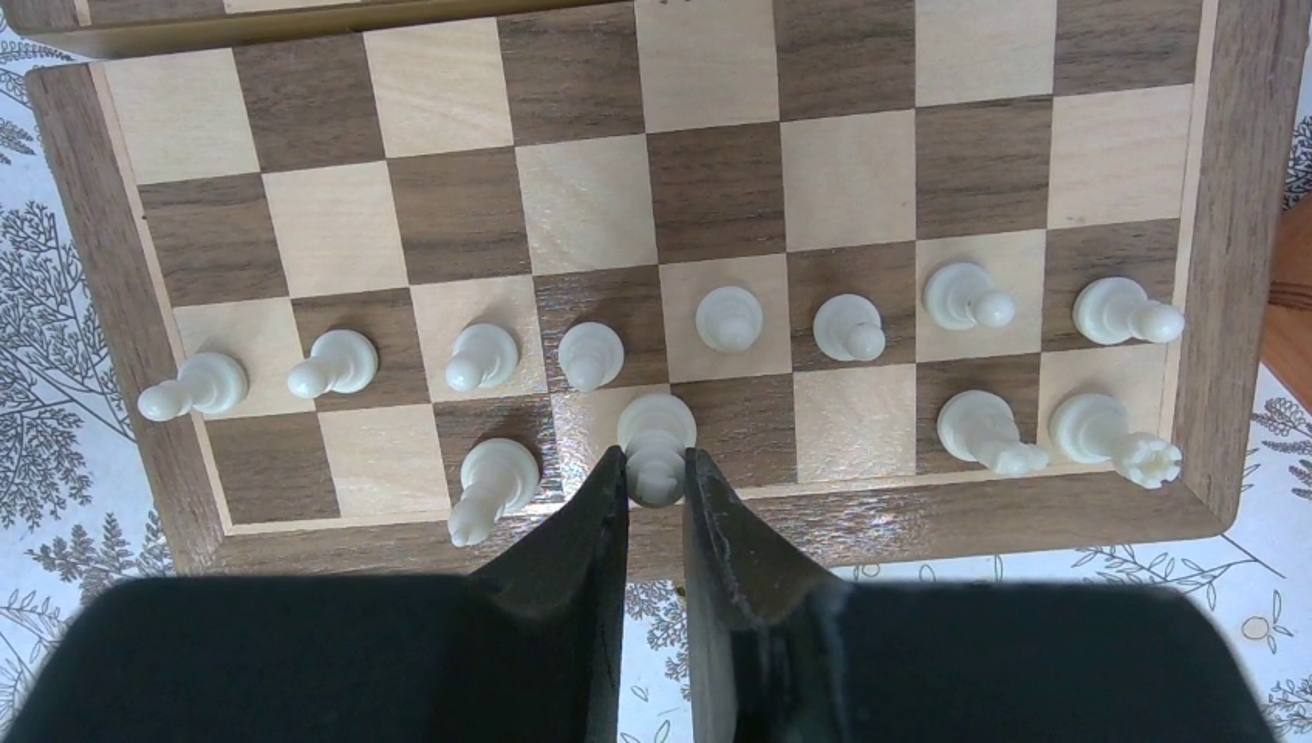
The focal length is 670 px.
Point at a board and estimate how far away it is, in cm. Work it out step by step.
Position in the image: (534, 171)
Edge pixels: (93, 292), (1267, 274)
Size in the image = √((1267 - 93)² + (292 - 274)²) = 1174 px
True size ≈ 28.6 cm
Distance from the camera = focal length × true size / size in the image = 670 × 28.6 / 1174 = 16.3 cm
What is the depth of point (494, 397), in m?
0.170
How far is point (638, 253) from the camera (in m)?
0.160
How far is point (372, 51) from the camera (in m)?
0.150
